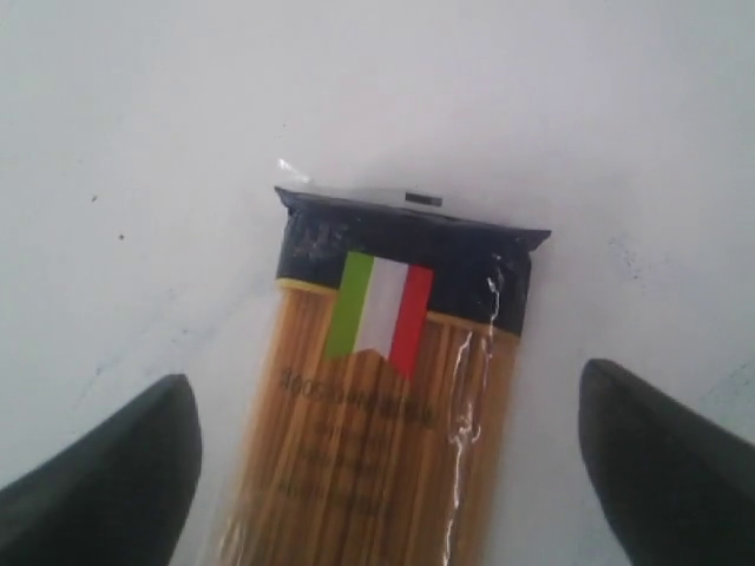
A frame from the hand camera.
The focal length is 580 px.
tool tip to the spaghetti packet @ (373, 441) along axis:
48 mm.
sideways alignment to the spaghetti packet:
Left: 2 mm.
